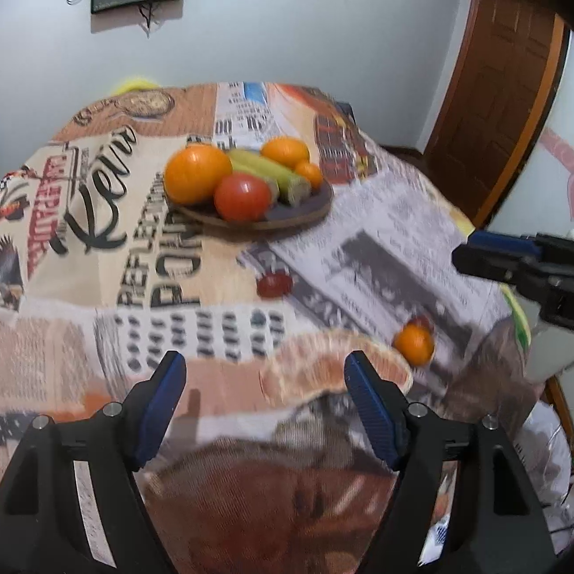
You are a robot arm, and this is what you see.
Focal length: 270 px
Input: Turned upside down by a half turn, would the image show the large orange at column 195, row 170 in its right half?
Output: Yes
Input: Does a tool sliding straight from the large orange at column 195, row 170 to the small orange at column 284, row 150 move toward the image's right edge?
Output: Yes
